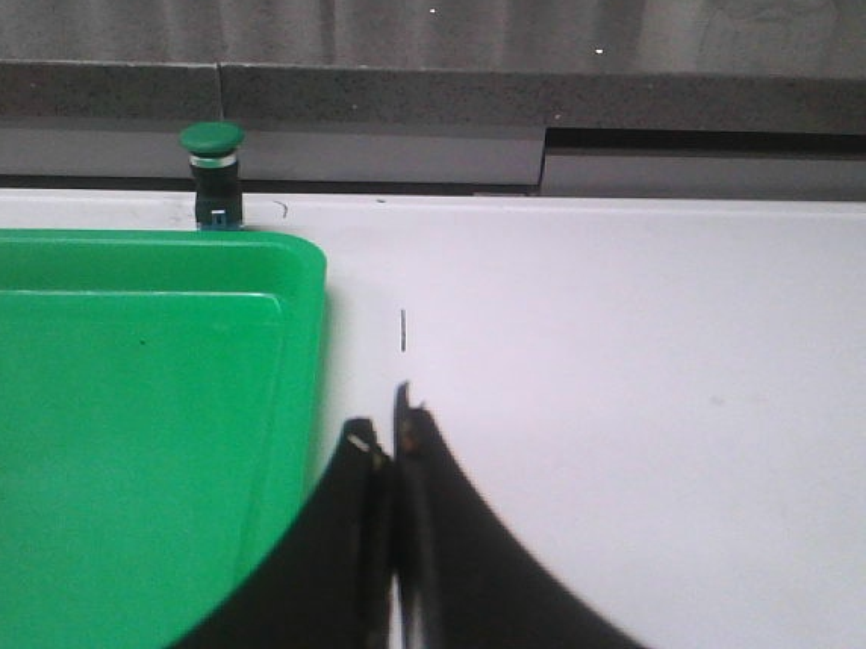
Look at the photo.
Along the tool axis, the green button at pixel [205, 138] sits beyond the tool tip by 34 cm.
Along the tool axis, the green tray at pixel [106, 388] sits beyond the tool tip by 22 cm.
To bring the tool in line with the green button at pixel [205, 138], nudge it left.
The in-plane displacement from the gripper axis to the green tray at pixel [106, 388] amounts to 13 cm to the left and 11 cm down.
